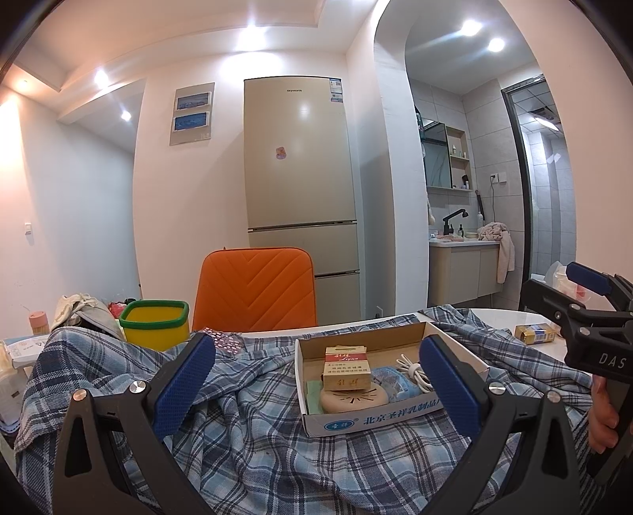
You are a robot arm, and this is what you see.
Q: how far away is the blue plaid shirt at (253,432) from the camera in this shot
A: 0.2 m
Q: What is the distance between the camera and the surface at (421,137)?
A: 1.3 m
Q: How far off is the surface at (108,253) from whoever took this picture?
A: 2.2 m
Q: what depth is the orange chair at (257,288) at
A: 0.6 m
Q: If you measured straight from the orange chair at (257,288) to the blue plaid shirt at (253,432) with a ruler, what would you get?
A: 0.4 m
Q: Check if the surface at (168,82) is closer to camera than the surface at (261,202).
A: no
Q: Depth order question: does the surface at (187,292) come after the surface at (298,280) going away from the camera?
A: yes
Q: So how far away from us is the surface at (436,113) in this picture?
A: 1.7 m
